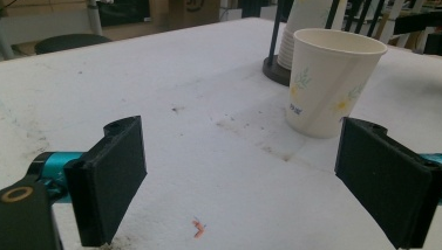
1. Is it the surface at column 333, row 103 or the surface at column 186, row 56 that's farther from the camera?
The surface at column 186, row 56.
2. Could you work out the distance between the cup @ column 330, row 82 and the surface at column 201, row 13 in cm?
Approx. 242.9 centimeters.
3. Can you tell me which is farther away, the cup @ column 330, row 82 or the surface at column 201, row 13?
The surface at column 201, row 13.
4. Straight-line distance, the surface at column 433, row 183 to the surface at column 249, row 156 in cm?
Approx. 14.1 centimeters.
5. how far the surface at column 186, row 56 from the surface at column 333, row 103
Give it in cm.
Approx. 25.7 centimeters.
